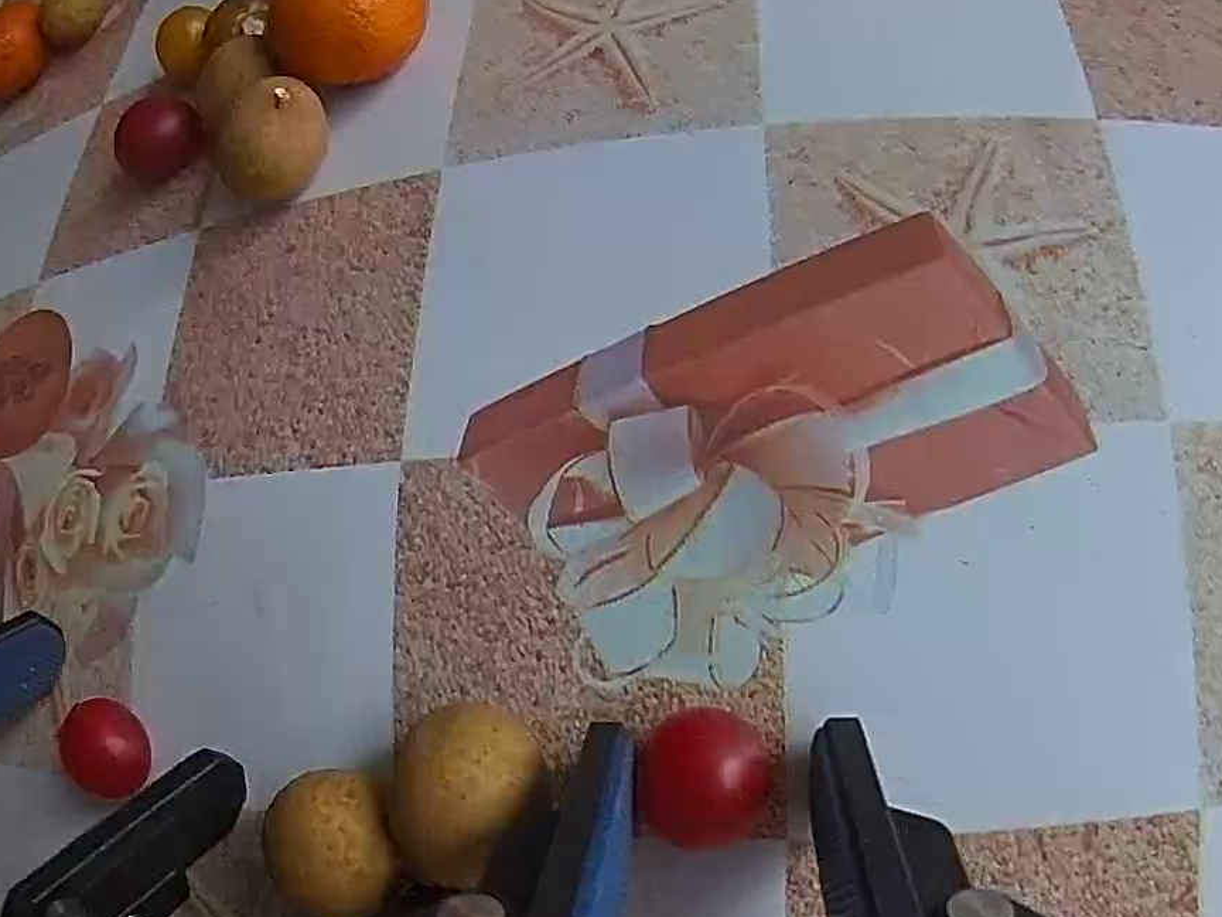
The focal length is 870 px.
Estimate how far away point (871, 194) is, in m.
0.148
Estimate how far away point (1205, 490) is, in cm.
12.8
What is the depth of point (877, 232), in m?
0.146
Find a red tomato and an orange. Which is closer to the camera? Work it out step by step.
Red tomato: at (705, 769), depth ≈ 11.7 cm
Orange: at (351, 9), depth ≈ 14.7 cm
Depths: 11.7 < 14.7
Closer: red tomato
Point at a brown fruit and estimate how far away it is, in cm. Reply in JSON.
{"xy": [272, 143], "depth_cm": 14.9}
